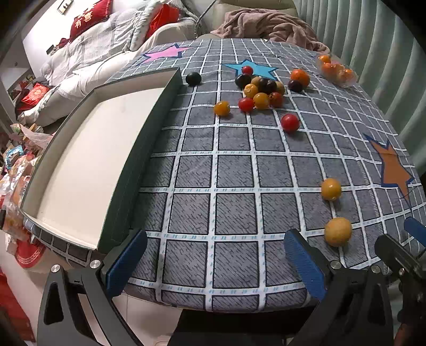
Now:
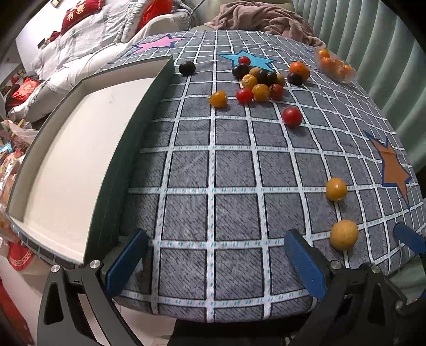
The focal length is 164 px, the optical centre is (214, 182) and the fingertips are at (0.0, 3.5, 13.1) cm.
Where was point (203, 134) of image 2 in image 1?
[207, 141]
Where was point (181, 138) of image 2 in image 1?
[187, 144]
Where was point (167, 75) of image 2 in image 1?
[175, 86]
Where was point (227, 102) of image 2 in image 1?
[229, 111]
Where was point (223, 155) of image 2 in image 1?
[225, 159]
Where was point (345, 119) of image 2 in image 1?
[344, 123]
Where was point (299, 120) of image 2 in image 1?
[297, 126]
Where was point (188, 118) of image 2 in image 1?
[194, 126]
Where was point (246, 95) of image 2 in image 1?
[247, 104]
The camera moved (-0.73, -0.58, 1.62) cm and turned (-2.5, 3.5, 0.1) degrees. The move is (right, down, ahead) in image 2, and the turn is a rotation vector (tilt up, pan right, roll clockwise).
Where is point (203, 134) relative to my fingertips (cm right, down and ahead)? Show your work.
In image 1: (207, 141)
Lens distortion: small
Without the rotation = (207, 141) rotated by (2.5, -3.5, -0.1) degrees = (197, 133)
Disparity in x = 197 - 203 = -6 px, too small to triangulate
Depth by eye: about 15.7 cm
Right of the camera: about -1.2 cm
Down from the camera: about -4.7 cm
From the fingertips = (right, down, depth) - fingertips = (-1.2, -4.7, 15.7) - (0.0, 3.5, 13.1) = (-1.2, -8.2, 2.6) cm
Would the fingertips close on that exact spot? no
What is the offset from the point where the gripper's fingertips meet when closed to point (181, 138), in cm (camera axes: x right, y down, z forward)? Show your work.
In image 1: (187, 144)
Lens distortion: small
Without the rotation = (187, 144) rotated by (2.5, -3.5, -0.1) degrees = (176, 136)
Disparity in x = 176 - 181 = -5 px, too small to triangulate
Depth by eye: about 15.5 cm
Right of the camera: about -3.3 cm
Down from the camera: about -4.3 cm
From the fingertips = (right, down, depth) - fingertips = (-3.3, -4.3, 15.5) - (0.0, 3.5, 13.1) = (-3.3, -7.8, 2.4) cm
Would the fingertips close on that exact spot? no
